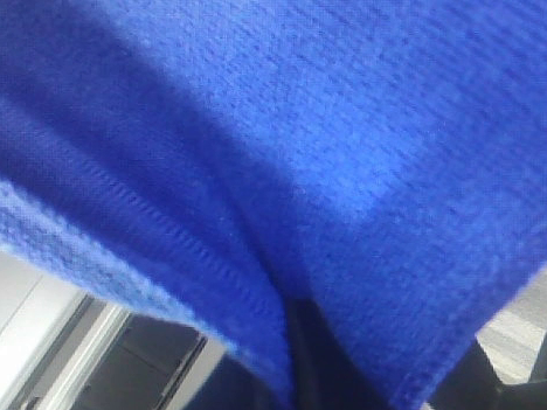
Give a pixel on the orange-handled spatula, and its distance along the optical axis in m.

not in frame

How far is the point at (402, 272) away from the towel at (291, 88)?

0.040 m

